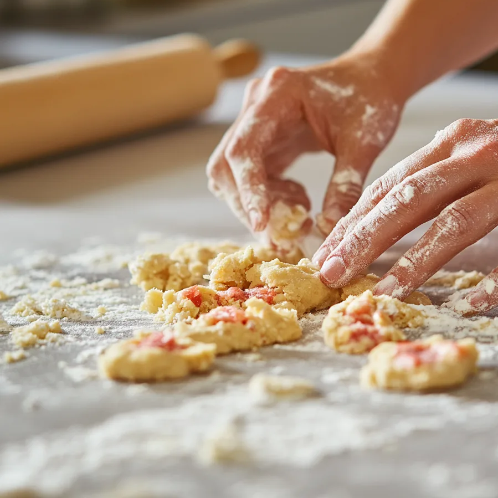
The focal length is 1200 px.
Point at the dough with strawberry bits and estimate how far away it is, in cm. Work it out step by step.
Location: (241, 327)
Edges: (175, 331), (298, 323)
Apparent span = √((298 − 175)² + (331 − 323)²) = 123 px
Physical span ≈ 5.7 cm
Distance from the camera = focal length × physical span / apparent span = 1200 × 5.7 / 123 = 55.6 cm
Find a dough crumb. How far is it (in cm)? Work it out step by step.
Location: (420, 364)
Edges: (360, 372), (478, 356)
Apparent span = √((478 − 360)² + (372 − 356)²) = 119 px
Physical span ≈ 5.1 cm
Distance from the camera = focal length × physical span / apparent span = 1200 × 5.1 / 119 = 51.4 cm
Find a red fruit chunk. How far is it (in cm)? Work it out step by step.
Location: (225, 315)
Edges: (199, 317), (245, 314)
Apparent span = √((245 − 199)² + (317 − 314)²) = 46 px
Physical span ≈ 2.2 cm
Distance from the camera = focal length × physical span / apparent span = 1200 × 2.2 / 46 = 57.4 cm
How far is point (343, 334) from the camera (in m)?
0.543
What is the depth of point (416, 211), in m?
0.573
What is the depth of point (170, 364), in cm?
51.7
